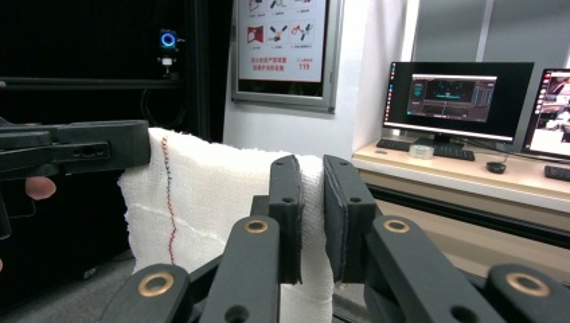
Need depth of the towel at pixel (209,187) from the camera. (Unit: cm) -> 16.1 cm.
Need depth of the spot at pixel (249,186) from the camera. (Unit: cm) -> 13.8 cm.
Need depth of the spot at pixel (354,61) from the camera. (Unit: cm) -> 126.0 cm.
Need depth of the spot at pixel (92,224) from the camera. (Unit: cm) -> 149.9 cm.
